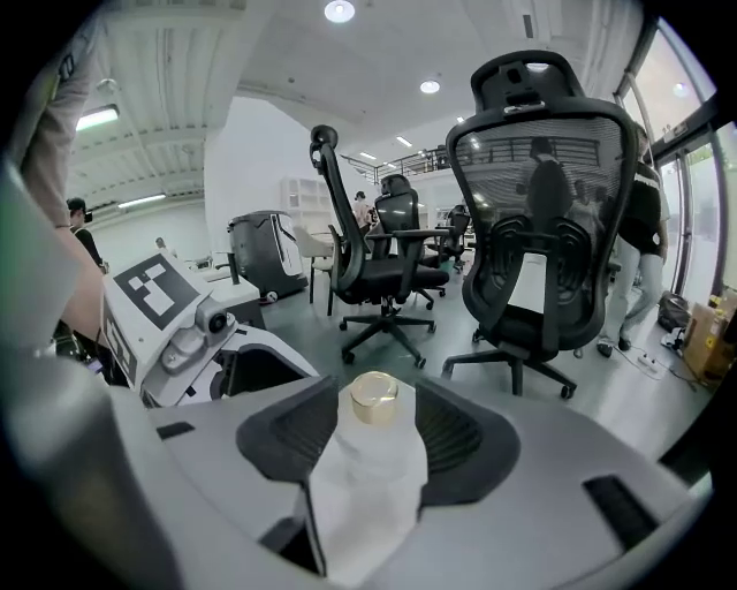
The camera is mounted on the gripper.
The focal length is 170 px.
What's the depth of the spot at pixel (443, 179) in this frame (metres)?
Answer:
4.47
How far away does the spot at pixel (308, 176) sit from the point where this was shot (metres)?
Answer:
2.96
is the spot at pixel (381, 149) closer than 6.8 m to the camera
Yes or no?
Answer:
Yes
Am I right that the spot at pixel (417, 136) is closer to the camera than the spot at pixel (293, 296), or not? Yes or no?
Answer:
No
